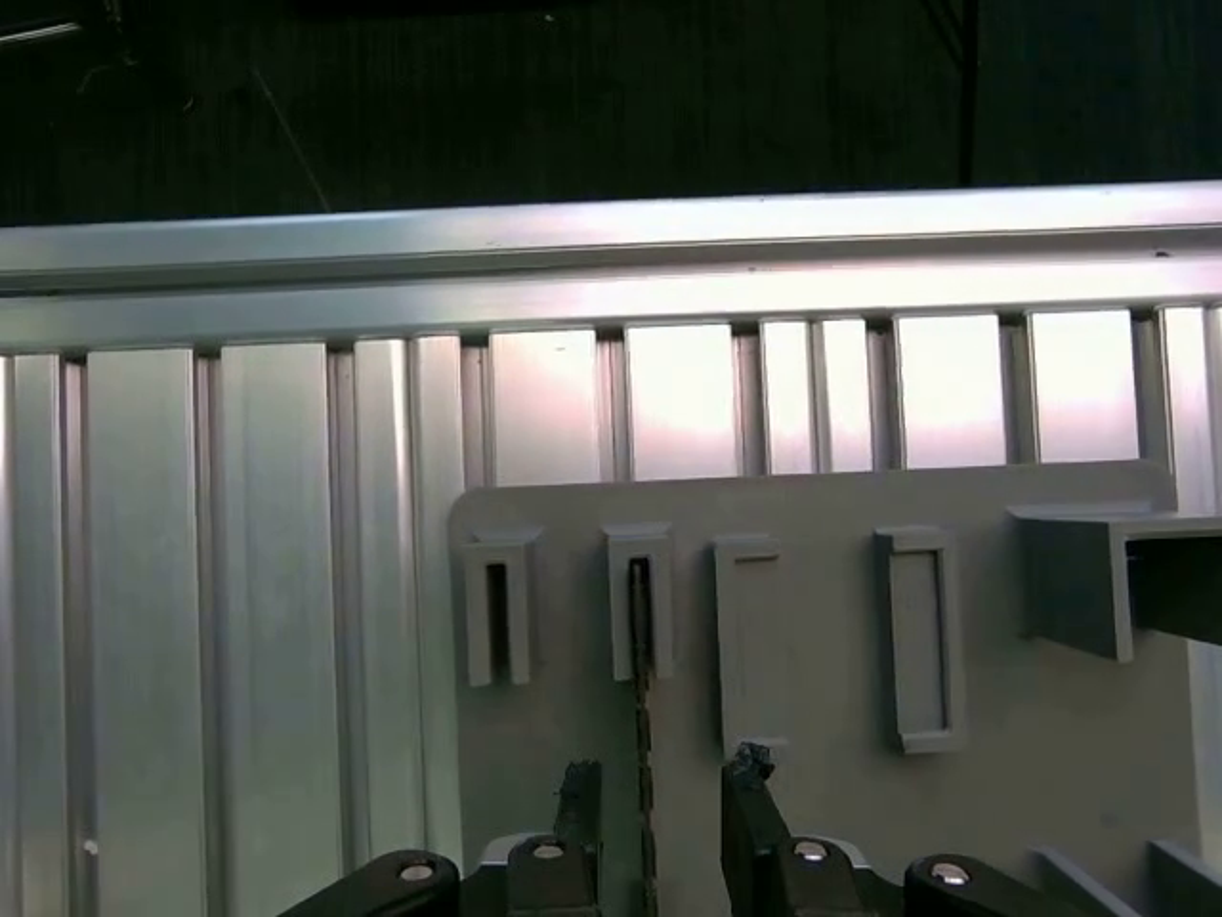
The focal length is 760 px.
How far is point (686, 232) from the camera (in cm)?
21.9
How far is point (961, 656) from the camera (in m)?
0.212
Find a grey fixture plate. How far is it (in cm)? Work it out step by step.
Location: (1066, 755)
Edges: (460, 709), (1188, 679)
Span in pixels = sqrt((1188 - 460)^2 + (709 - 679)^2) = 729 px
Real span ≈ 20.6 cm
Depth = focal length * real span / span in pixels = 760 * 20.6 / 729 = 21.5 cm
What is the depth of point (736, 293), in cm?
22.0
